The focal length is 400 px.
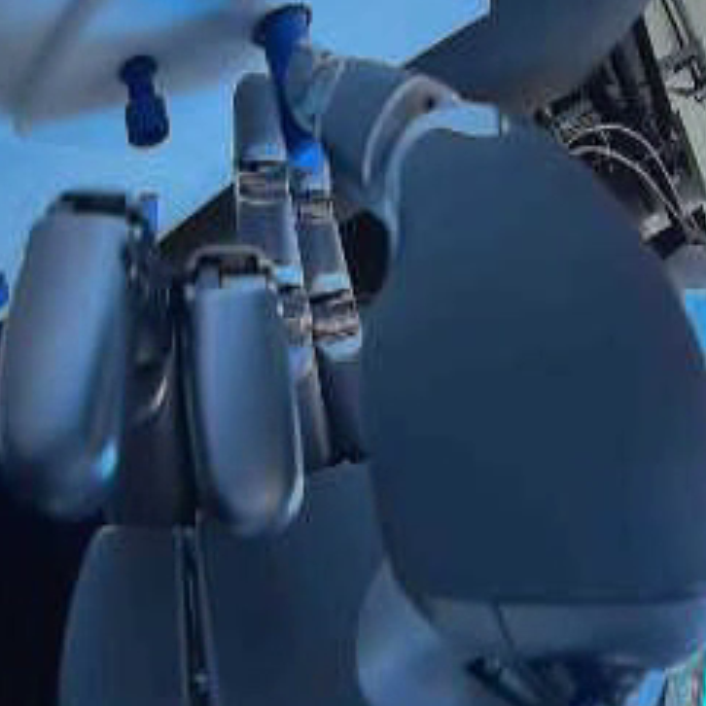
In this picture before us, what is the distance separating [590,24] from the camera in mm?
259

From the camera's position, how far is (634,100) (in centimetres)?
42.4

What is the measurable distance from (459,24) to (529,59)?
0.526ft

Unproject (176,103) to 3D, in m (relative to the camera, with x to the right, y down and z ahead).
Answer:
(-0.070, -0.072, 0.130)

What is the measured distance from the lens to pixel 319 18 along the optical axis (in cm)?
12.4

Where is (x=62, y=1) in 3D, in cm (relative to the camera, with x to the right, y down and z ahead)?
(-7.8, -6.4, 6.9)

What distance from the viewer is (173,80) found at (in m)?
0.116

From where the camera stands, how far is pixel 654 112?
42.5 cm

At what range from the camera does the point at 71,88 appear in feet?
0.306

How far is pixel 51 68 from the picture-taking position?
0.270 feet

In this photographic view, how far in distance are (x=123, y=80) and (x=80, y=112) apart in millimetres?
22

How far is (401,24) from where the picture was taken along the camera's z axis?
0.156m

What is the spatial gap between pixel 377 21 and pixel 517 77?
252mm

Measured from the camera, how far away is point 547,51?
28.1cm

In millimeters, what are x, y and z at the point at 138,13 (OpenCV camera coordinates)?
(-61, -68, 81)

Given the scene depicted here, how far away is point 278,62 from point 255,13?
0.016 meters

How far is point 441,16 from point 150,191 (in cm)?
17.2
